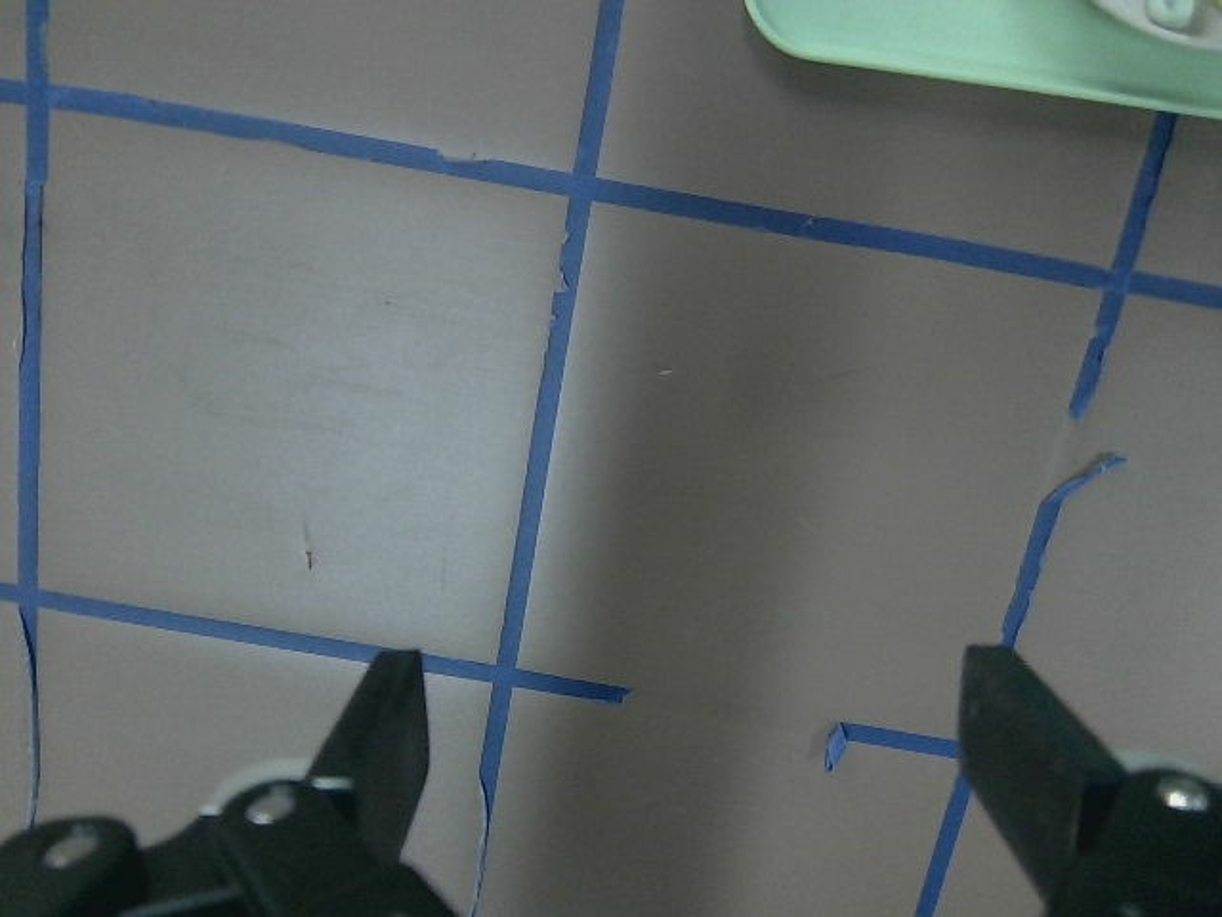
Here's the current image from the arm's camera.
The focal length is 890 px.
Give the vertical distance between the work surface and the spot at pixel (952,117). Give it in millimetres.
0 millimeters
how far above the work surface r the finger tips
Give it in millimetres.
257 millimeters
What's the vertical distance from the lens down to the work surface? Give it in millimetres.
402 millimeters
